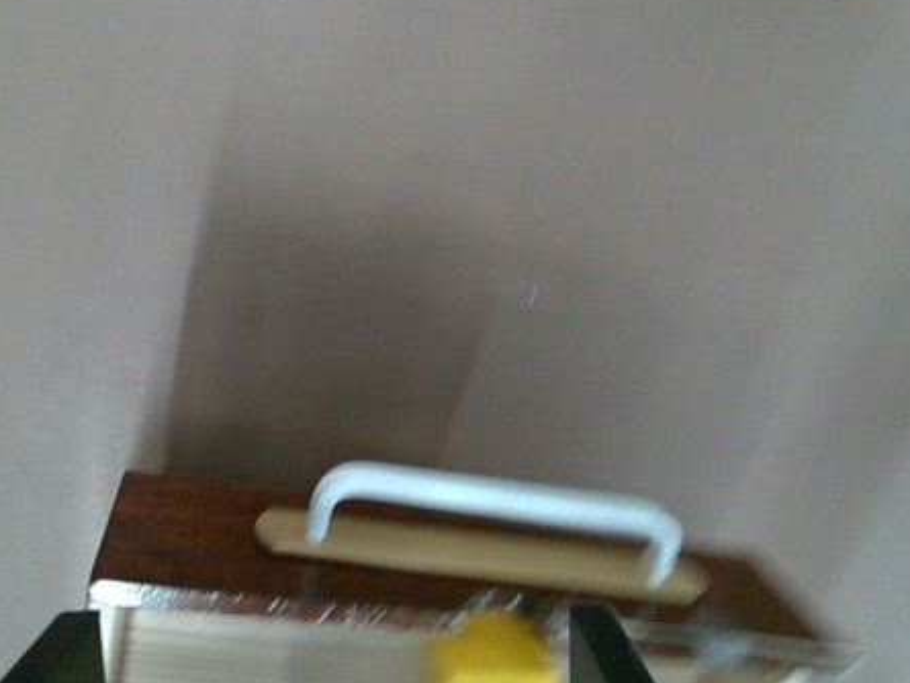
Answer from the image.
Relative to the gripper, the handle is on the right.
